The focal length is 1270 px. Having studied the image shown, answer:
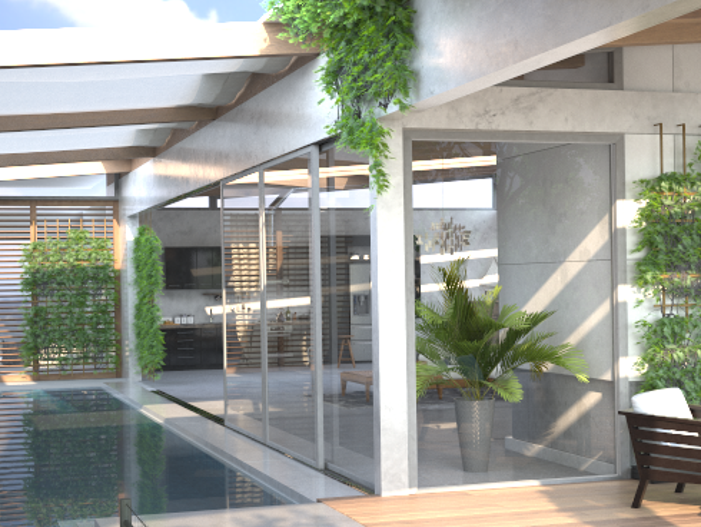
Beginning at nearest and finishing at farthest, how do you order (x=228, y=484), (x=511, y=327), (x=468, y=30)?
(x=468, y=30) → (x=511, y=327) → (x=228, y=484)

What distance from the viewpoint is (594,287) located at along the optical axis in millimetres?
9712

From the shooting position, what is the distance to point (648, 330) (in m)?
9.71

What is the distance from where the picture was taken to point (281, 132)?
1159 cm

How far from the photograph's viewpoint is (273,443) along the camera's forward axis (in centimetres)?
1202

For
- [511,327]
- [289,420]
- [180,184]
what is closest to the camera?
[511,327]

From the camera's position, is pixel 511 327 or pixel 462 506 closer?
pixel 462 506

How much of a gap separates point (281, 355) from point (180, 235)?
12608 mm

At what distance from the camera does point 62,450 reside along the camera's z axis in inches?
498

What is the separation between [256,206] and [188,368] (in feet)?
37.2

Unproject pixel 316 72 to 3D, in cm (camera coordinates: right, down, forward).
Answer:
(-25, -144, 962)

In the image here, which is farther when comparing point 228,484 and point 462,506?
point 228,484

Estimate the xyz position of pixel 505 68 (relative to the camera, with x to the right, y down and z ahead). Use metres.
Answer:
(0.86, -1.08, 7.04)

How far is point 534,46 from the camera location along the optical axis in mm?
6695

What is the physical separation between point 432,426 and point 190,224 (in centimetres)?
1536

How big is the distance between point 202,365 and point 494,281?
1469cm

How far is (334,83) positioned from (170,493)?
3.43 metres

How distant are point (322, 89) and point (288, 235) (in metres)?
2.27

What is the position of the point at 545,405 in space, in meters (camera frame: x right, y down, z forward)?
(1.47, 1.07, 9.57)

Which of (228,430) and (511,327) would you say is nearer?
(511,327)

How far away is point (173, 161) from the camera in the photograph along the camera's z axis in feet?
55.2

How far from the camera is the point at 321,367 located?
10.6m

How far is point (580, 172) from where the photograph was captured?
9695 millimetres
